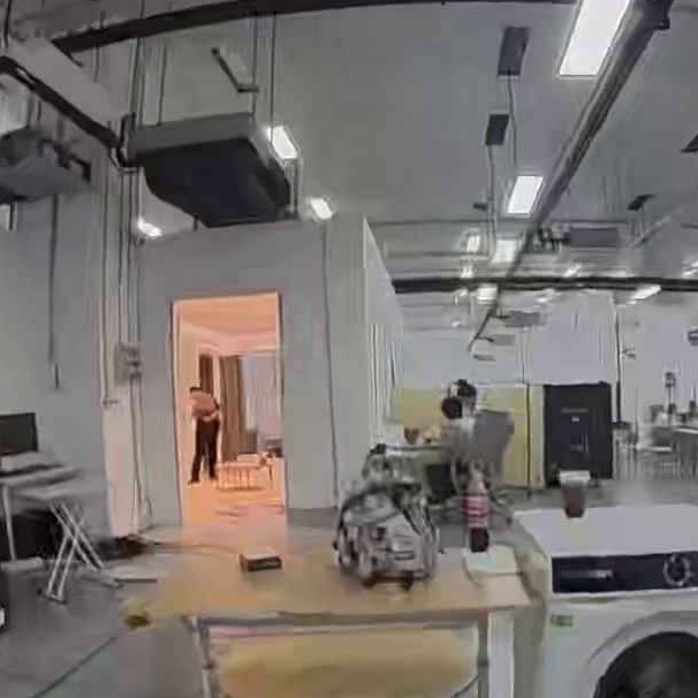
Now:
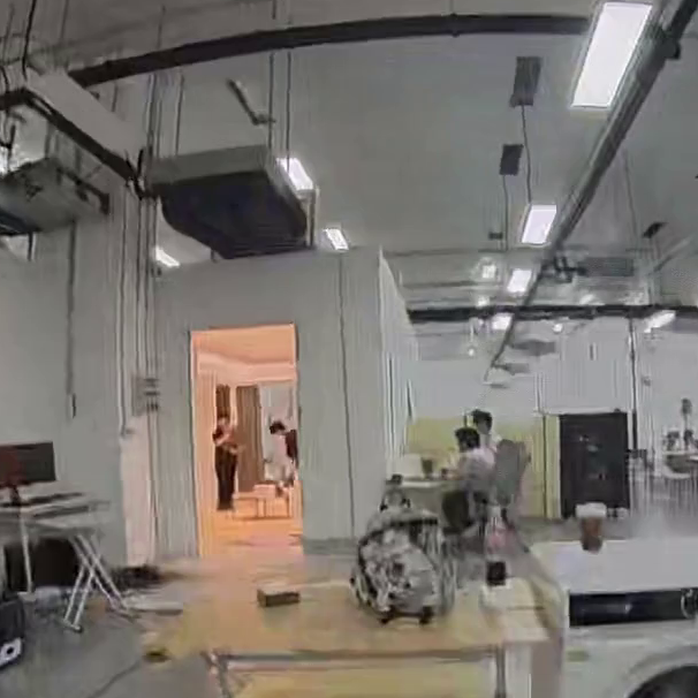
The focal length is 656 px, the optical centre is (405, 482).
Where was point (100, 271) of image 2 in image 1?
[82, 241]
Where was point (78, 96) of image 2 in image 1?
[61, 64]
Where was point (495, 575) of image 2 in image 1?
[478, 542]
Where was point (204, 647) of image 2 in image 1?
[186, 612]
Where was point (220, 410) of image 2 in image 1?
[202, 380]
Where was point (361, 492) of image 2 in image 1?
[344, 462]
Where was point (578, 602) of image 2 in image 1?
[561, 568]
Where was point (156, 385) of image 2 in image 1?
[138, 355]
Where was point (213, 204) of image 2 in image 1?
[196, 173]
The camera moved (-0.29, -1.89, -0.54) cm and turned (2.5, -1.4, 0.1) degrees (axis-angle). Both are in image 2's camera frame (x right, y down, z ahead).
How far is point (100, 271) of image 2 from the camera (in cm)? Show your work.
Same point in image 1: (82, 241)
Lens distortion: too large to triangulate
Depth by eye ≈ 577.7 cm
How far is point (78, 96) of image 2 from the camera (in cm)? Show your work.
Same point in image 1: (61, 64)
Lens distortion: too large to triangulate
Depth by eye ≈ 335.5 cm
